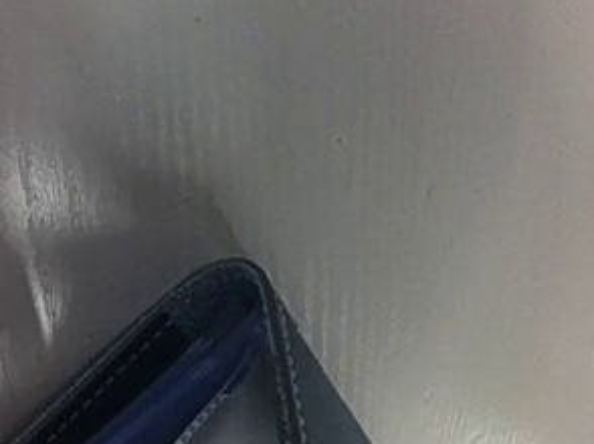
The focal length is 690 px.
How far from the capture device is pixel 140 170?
11.4cm

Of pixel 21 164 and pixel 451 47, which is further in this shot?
pixel 451 47

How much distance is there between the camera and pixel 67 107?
102 mm

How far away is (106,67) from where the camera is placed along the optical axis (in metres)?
0.104

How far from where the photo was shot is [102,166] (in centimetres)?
10.9

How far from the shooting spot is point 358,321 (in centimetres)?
16.1

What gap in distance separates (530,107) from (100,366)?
12.5 centimetres

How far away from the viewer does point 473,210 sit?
6.83 inches

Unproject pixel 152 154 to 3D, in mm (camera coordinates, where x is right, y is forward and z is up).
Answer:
(-24, 114, 11)

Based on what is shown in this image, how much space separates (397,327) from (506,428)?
92mm

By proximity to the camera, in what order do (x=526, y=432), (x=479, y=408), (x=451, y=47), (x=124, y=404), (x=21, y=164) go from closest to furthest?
(x=21, y=164) → (x=124, y=404) → (x=451, y=47) → (x=479, y=408) → (x=526, y=432)

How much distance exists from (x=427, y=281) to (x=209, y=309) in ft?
0.214

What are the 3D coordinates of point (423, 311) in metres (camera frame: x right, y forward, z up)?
(0.032, 0.175, -0.023)

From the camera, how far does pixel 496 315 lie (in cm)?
19.8

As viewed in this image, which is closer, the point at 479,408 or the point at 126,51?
the point at 126,51

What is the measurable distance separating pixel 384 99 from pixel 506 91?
0.139ft

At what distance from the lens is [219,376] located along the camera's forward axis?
12.7 cm

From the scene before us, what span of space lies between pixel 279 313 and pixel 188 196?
27mm

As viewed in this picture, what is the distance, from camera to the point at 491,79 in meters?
0.160

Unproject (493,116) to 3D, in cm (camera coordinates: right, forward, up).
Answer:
(4.9, 16.6, 2.6)

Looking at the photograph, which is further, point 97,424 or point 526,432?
point 526,432

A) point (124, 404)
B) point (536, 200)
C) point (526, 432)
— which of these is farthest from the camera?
point (526, 432)
